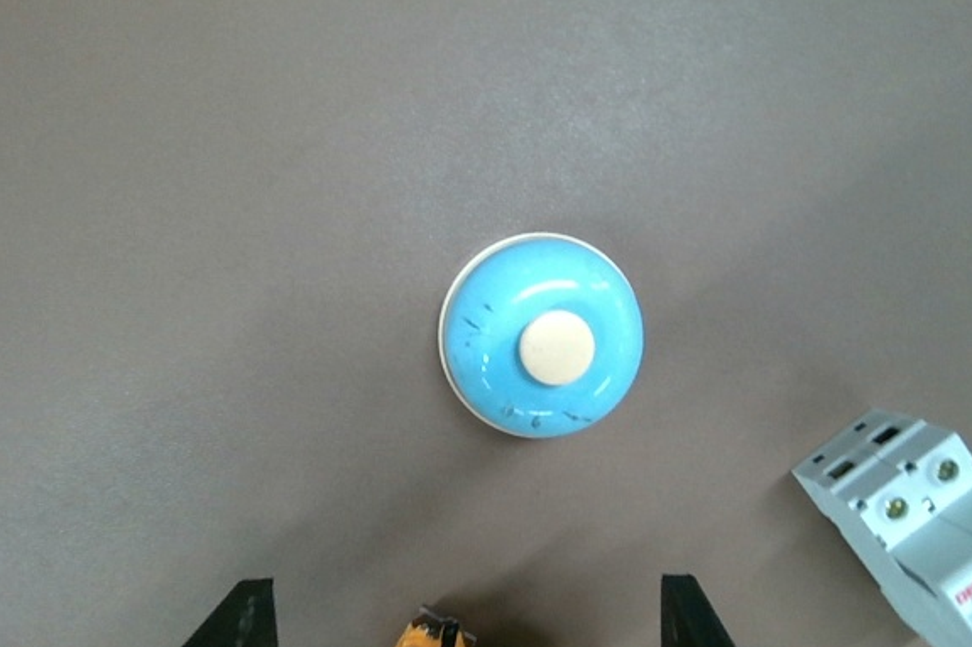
Query: Does the round blue bell measure less than 40 millimeters from side to side? Reply YES or NO.
Result: NO.
